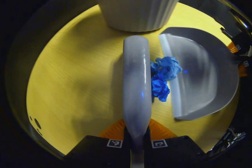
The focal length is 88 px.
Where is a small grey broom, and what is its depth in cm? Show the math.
Pixel: (136, 81)
Edge pixels: (122, 105), (151, 105)
Size in the image = 151 - 122 = 29 px
Physical size ≈ 3.6 cm
Distance from the camera = focal length · physical size / size in the image = 88 · 3.6 / 29 = 10.9 cm
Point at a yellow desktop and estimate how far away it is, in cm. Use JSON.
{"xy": [72, 87], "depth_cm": 15.5}
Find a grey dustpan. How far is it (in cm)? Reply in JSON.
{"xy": [201, 76], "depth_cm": 16.3}
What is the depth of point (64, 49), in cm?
18.1
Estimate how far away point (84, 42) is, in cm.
18.4
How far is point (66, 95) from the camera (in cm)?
14.9
